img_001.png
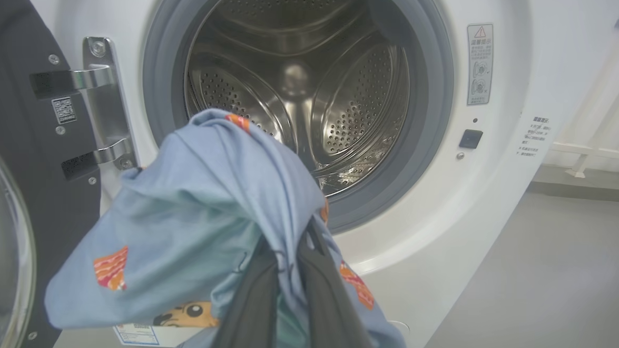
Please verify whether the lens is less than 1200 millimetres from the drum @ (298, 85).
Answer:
yep
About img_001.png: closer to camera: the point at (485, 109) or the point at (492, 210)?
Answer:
the point at (485, 109)
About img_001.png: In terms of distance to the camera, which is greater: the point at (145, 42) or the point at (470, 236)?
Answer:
the point at (470, 236)
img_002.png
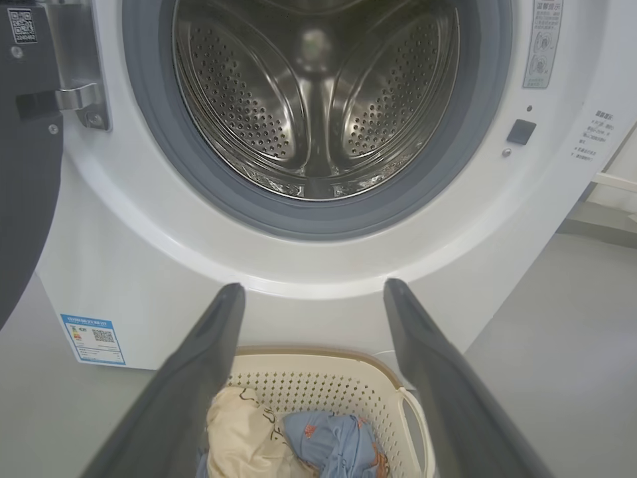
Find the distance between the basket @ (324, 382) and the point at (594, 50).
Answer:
~483 millimetres
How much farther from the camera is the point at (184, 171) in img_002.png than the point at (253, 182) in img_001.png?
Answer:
249 millimetres
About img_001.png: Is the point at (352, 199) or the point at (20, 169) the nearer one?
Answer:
the point at (20, 169)
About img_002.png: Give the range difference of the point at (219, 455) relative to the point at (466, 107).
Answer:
~47 millimetres
